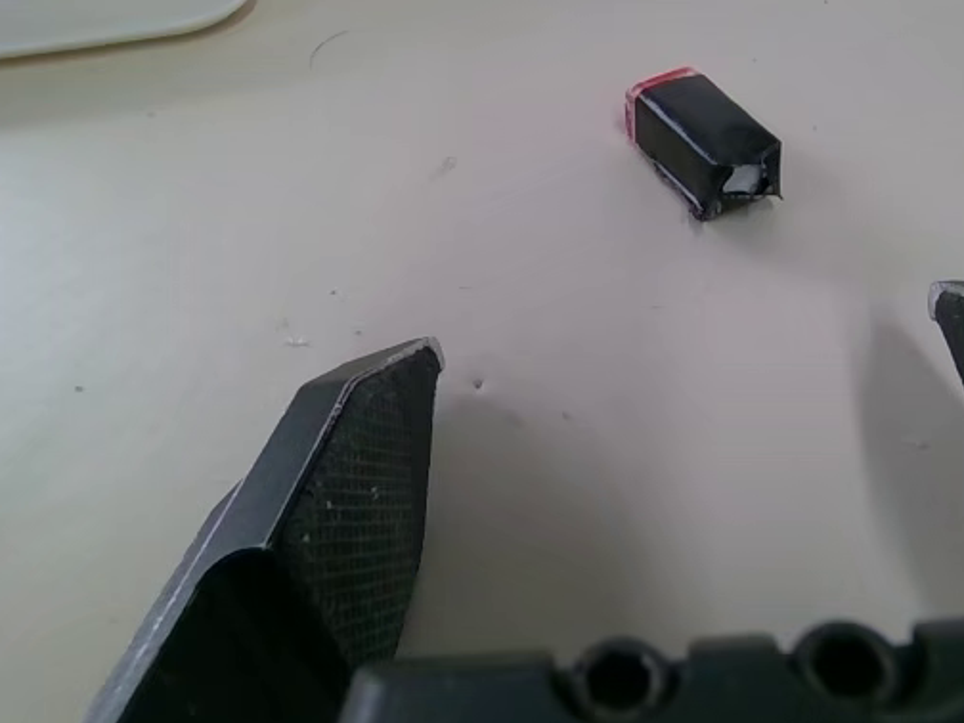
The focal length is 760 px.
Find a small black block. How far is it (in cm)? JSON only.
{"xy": [704, 140], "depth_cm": 12.3}
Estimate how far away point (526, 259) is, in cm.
12.9
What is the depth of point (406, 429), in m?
0.086
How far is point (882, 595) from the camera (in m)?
0.091
